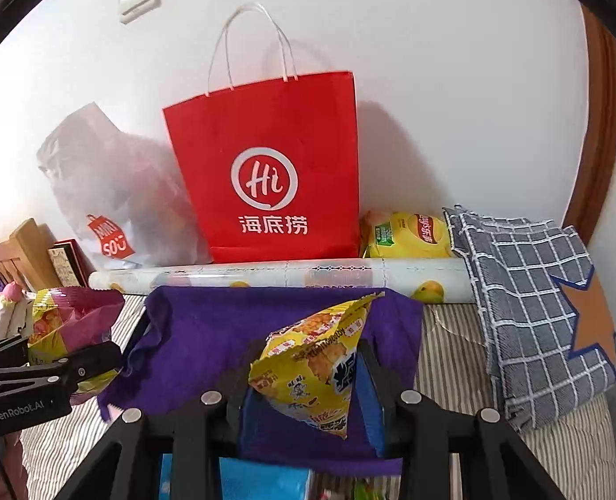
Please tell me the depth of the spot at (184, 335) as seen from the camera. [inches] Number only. 12.9
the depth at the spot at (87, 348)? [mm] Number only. 120
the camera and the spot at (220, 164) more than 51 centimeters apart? No.
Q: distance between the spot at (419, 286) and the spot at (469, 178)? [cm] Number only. 22.8
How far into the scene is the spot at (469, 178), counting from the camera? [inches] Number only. 15.4
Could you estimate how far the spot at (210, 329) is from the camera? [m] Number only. 0.333
